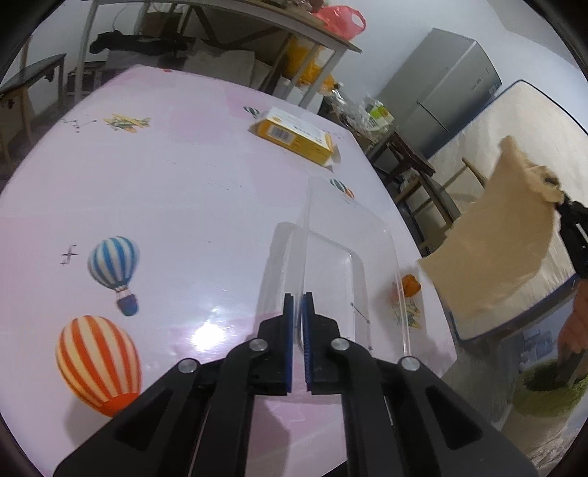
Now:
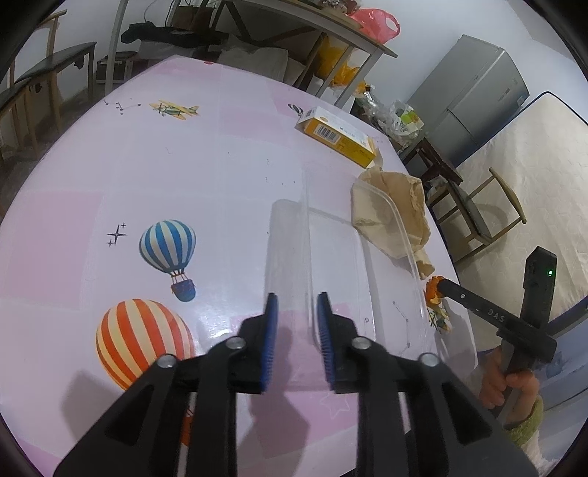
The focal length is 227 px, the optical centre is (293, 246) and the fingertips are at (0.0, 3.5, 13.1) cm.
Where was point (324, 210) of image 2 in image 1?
[274, 213]
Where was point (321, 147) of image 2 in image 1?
[275, 148]
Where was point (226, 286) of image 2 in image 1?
[172, 298]
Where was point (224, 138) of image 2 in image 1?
[172, 148]
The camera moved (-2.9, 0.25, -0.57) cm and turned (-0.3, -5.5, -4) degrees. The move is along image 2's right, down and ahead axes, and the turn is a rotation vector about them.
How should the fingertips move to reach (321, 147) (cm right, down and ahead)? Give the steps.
Match in image 1: (275, 148)
Lens distortion: too large to triangulate
Estimated depth ≈ 31.3 cm
Right of the camera ≈ 4.2 cm
Down from the camera ≈ -14.7 cm
Offset = (right, down, depth) − fingertips = (4.2, -14.7, 31.3) − (0.0, 3.5, 13.1) = (4.2, -18.2, 18.2) cm
Would the fingertips close on that exact spot? no
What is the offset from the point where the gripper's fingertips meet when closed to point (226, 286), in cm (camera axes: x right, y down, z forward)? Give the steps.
Match in image 1: (172, 298)
Lens distortion: too large to triangulate
Estimated depth ≈ 14.5 cm
Right of the camera ≈ -4.5 cm
Down from the camera ≈ 2.7 cm
Offset = (right, down, depth) − fingertips = (-4.5, 2.7, 14.5) − (0.0, 3.5, 13.1) = (-4.5, -0.8, 1.4) cm
Would the fingertips close on that exact spot? no
